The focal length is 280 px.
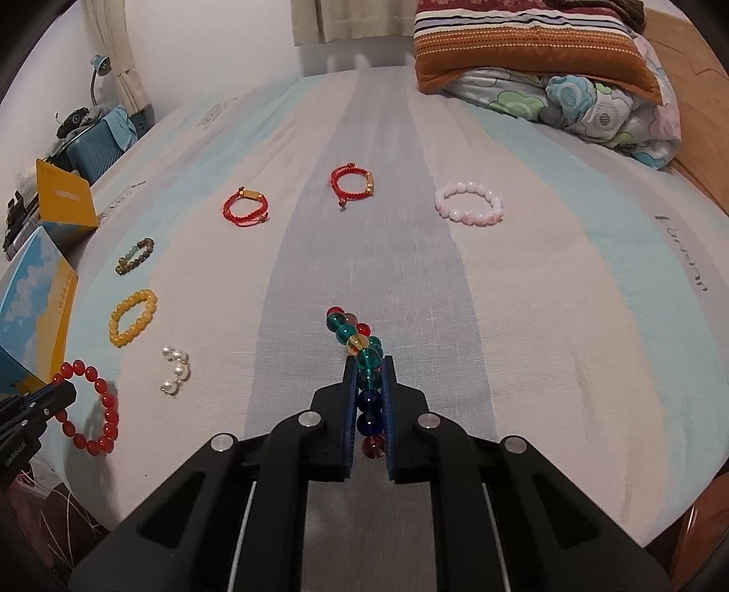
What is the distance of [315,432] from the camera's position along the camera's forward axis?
0.068m

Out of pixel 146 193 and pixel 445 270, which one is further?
pixel 146 193

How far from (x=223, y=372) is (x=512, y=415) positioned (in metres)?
0.186

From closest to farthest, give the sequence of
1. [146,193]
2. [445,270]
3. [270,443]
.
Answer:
[270,443]
[445,270]
[146,193]

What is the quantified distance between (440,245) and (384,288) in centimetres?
6.5

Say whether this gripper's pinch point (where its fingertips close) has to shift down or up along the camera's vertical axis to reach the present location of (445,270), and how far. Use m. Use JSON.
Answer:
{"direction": "up", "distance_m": 0.057}

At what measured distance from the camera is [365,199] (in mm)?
274

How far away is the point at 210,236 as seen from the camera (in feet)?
0.852

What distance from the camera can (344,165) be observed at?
338 mm

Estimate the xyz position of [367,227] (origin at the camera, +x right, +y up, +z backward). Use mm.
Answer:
(-4, 63, -246)

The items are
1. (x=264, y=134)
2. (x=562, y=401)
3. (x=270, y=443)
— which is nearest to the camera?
(x=270, y=443)

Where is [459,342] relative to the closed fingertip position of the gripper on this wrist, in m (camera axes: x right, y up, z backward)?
(0.055, 0.007, -0.042)

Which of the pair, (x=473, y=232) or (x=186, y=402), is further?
(x=473, y=232)

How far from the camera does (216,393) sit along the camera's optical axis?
158 millimetres

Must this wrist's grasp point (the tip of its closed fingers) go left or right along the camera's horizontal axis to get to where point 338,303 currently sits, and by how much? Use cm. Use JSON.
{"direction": "left", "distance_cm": 2.5}

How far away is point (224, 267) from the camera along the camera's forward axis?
0.228m

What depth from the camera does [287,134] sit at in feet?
1.550

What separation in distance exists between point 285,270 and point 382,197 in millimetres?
128

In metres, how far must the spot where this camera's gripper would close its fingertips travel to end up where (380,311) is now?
0.066

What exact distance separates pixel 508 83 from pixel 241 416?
81.6cm

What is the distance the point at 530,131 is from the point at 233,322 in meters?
0.636

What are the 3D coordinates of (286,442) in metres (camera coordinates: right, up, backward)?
(-0.022, -0.037, -0.062)

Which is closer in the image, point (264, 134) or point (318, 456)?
point (318, 456)

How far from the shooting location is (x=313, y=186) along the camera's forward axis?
0.301 m

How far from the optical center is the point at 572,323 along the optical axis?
16.9 cm

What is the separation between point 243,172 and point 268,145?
0.117 metres

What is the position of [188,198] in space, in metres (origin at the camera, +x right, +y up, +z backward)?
(-0.277, 0.149, -0.338)
